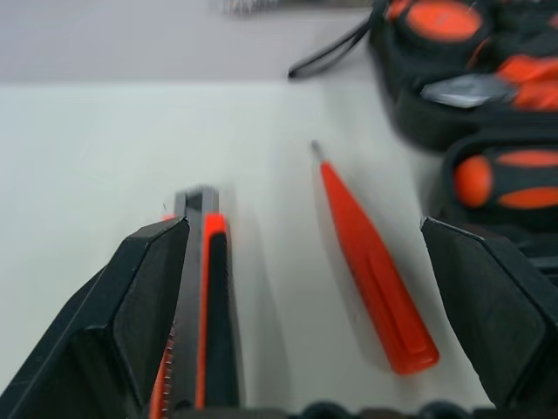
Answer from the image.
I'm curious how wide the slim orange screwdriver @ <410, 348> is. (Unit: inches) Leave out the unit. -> 0.7
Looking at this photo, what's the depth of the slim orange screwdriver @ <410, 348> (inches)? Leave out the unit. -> 4.8
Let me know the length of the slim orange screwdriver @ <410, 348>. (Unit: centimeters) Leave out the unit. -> 10.1
